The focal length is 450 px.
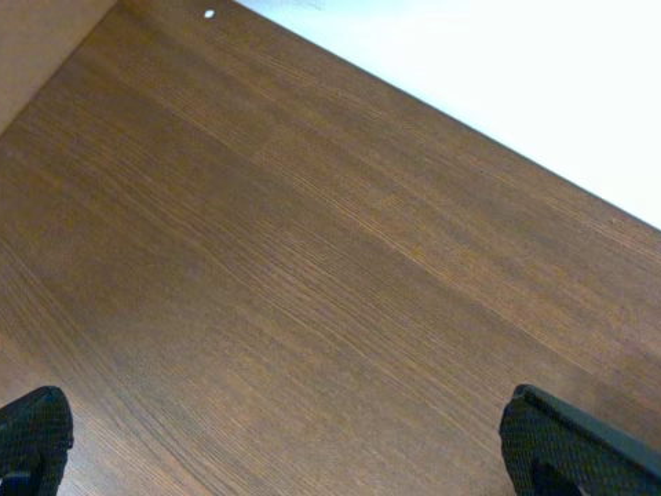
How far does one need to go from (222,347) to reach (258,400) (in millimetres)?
57

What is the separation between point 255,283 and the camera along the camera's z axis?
422mm

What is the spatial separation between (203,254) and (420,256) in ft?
0.685

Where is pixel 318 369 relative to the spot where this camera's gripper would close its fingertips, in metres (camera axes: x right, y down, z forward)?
(-0.003, 0.076, 0.308)

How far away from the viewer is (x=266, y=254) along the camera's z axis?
43.0cm

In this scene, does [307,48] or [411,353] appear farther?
[307,48]

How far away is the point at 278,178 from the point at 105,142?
7.63 inches

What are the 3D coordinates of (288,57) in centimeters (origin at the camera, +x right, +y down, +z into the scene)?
(-4.7, -20.8, 48.5)

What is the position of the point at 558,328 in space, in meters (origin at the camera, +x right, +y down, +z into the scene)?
(0.202, 0.072, 0.413)

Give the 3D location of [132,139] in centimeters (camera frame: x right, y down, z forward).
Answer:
(-21.1, -11.5, 46.1)

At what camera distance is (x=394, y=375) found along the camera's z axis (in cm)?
40.2

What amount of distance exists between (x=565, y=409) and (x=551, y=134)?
0.398 m

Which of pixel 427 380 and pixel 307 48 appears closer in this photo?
pixel 427 380

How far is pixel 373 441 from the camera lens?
38.8cm

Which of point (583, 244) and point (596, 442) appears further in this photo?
point (583, 244)

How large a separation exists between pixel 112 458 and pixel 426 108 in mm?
451

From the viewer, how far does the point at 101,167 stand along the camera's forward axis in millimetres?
453

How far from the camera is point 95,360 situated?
0.403 metres

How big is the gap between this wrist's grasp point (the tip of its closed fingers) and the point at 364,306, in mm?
325

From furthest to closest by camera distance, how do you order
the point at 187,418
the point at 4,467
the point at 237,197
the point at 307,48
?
1. the point at 307,48
2. the point at 237,197
3. the point at 187,418
4. the point at 4,467

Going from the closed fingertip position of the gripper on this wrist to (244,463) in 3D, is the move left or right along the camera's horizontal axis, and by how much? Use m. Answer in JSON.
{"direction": "left", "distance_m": 0.067}

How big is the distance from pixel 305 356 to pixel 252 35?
353 mm

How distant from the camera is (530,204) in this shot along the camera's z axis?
442mm

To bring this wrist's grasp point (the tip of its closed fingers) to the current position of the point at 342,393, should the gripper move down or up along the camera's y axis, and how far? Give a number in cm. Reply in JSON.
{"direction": "down", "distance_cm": 9.5}

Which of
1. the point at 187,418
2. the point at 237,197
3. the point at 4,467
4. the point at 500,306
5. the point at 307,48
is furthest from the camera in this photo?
the point at 307,48

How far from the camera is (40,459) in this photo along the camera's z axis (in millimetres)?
79

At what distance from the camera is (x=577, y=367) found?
0.404m
